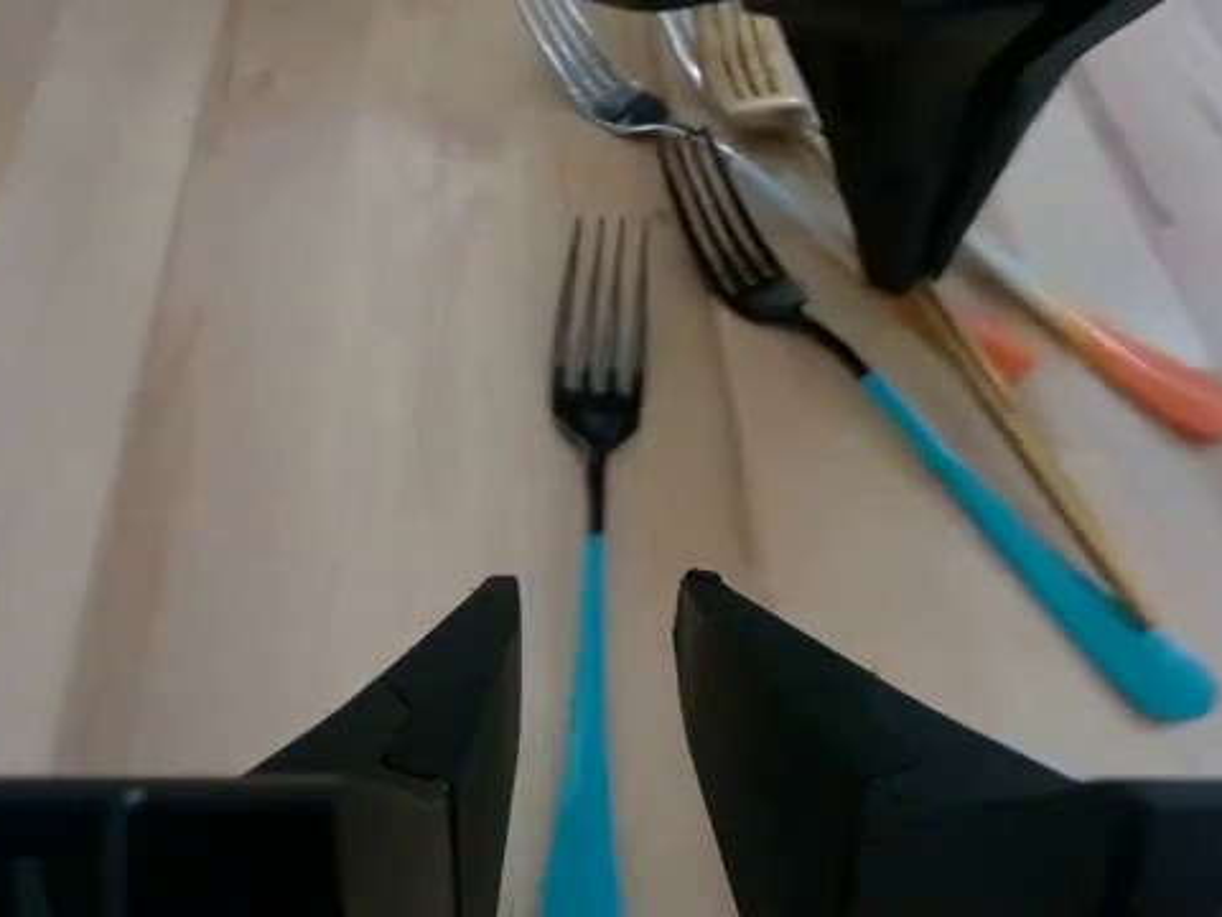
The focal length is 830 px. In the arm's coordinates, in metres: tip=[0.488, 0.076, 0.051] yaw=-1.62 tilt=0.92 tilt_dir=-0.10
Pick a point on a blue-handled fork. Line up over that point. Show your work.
Blue-handled fork: pixel (1154, 673)
Going straight down, the gripper lands at: (563, 720)
Error right in the picture ≈ 0.124 m
Error up in the picture ≈ 0.011 m
Picture right, in the arm's axes = (cos(yaw), sin(yaw)) = (cos(-1.62), sin(-1.62)) = (-0.049, -0.999)
Picture up, in the arm's axes = (-sin(yaw), cos(yaw)) = (0.999, -0.049)
Move = error right × picture right + error up × picture up = 0.124 × (-0.049, -0.999) + 0.011 × (0.999, -0.049) = (0.005, -0.124) m
New position = tip + move = (0.488, 0.076) + (0.005, -0.124) = (0.493, -0.048) m
Distance to move = √(0.005² + (-0.124)²) = 0.124 m
Lined up already (within 0.02 m)? 0.124 ≥ 0.02, so no
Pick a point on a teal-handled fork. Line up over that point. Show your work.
Teal-handled fork: pixel (599, 342)
Going straight down, the gripper lands at: (563, 720)
Error right in the picture ≈ 0.011 m
Error up in the picture ≈ 0.091 m
Picture right, in the arm's axes = (cos(yaw), sin(yaw)) = (cos(-1.62), sin(-1.62)) = (-0.049, -0.999)
Picture up, in the arm's axes = (-sin(yaw), cos(yaw)) = (0.999, -0.049)
Move = error right × picture right + error up × picture up = 0.011 × (-0.049, -0.999) + 0.091 × (0.999, -0.049) = (0.090, -0.015) m
New position = tip + move = (0.488, 0.076) + (0.090, -0.015) = (0.578, 0.061) m
Distance to move = √(0.090² + (-0.015)²) = 0.091 m
Lined up already (within 0.02 m)? 0.091 ≥ 0.02, so no
